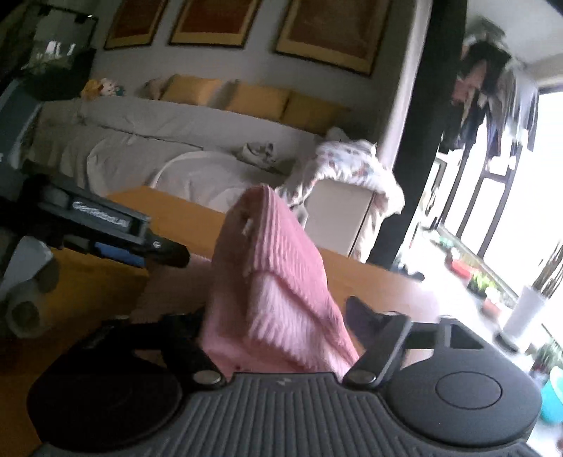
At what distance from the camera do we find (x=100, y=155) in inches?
41.52

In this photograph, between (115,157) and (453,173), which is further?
(453,173)

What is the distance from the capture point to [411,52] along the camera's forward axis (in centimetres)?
92.6

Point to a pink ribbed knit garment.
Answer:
[278, 267]

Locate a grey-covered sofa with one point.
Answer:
[147,136]

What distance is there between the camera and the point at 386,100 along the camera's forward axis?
110.9cm

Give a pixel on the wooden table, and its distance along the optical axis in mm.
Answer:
[373, 281], 383 mm

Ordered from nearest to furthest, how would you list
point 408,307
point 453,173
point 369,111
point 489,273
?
point 408,307
point 369,111
point 489,273
point 453,173

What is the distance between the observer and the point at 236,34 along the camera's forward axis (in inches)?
57.55

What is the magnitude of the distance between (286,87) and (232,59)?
18.56 inches

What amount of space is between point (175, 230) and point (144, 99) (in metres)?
1.847

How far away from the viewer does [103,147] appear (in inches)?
42.71

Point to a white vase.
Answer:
(521, 309)

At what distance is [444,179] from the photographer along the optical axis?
3.435m

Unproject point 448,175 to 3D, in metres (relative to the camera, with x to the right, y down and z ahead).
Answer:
(2.516, -0.997, 3.384)

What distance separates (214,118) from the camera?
1.522m

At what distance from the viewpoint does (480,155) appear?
2.483 meters

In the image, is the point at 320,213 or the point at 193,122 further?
the point at 193,122

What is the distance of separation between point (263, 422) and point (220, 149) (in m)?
1.622

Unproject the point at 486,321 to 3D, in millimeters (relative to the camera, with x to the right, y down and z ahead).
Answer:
(1532, 612, 1485)

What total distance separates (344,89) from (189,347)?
180.4 centimetres
